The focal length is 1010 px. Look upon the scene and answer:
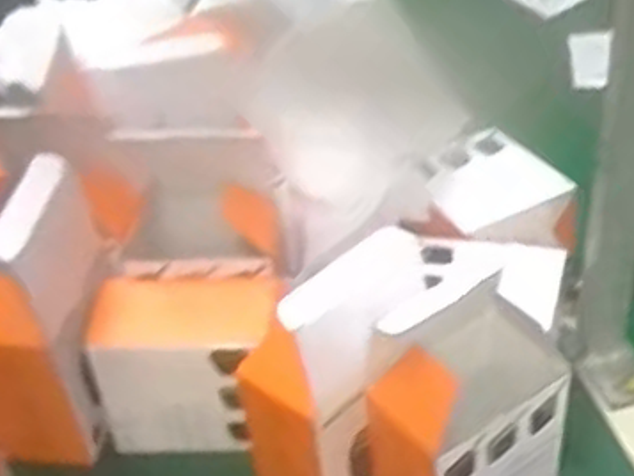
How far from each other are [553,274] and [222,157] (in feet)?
0.74

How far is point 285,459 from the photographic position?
1.853ft

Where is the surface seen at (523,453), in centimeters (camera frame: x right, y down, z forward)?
(11.6, 12.1, 55.4)

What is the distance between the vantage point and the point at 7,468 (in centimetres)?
62.7

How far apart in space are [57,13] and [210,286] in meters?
0.48

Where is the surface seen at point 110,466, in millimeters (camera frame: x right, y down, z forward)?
(-130, 145, 642)

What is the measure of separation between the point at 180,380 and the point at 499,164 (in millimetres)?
288

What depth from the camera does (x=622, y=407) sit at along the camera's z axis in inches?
25.83

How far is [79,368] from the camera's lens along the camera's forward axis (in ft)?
2.05

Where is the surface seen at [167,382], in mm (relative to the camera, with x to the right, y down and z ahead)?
(-90, 89, 620)

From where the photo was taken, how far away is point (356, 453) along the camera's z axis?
56.9cm

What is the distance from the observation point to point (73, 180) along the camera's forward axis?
0.62m

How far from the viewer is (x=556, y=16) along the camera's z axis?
1138 millimetres

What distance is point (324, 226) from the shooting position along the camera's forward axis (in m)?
0.71

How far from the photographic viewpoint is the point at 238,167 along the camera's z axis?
0.65 m

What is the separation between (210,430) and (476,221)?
23.3cm
